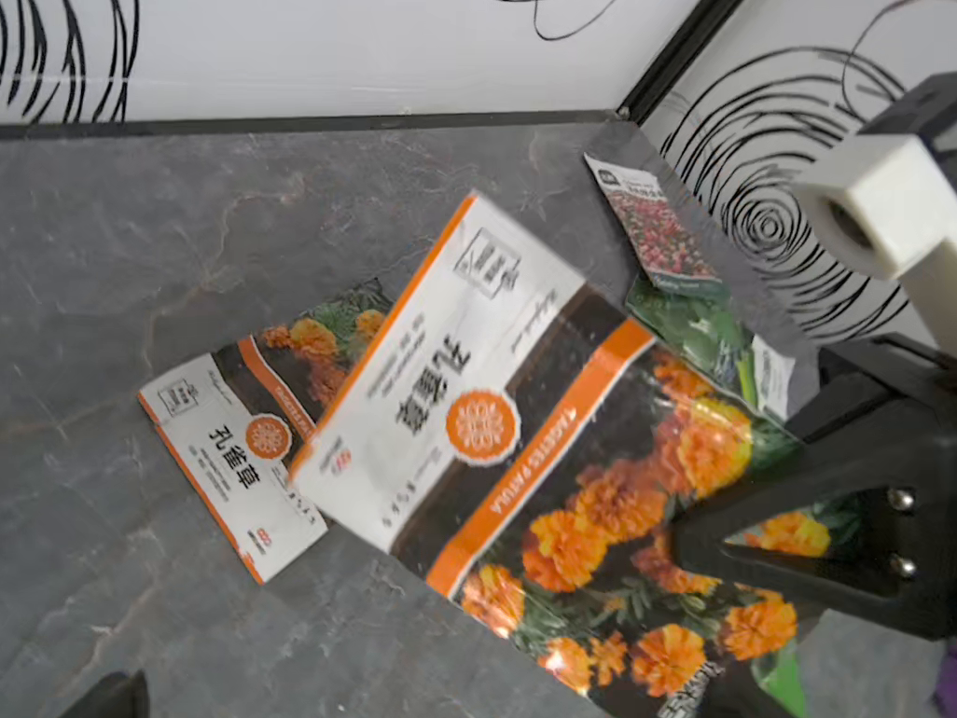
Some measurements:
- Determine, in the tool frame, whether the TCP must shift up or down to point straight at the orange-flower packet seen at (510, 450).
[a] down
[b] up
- a
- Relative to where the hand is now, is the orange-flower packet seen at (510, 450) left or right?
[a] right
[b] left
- a
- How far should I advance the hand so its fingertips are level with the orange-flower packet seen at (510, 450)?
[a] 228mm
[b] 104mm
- b
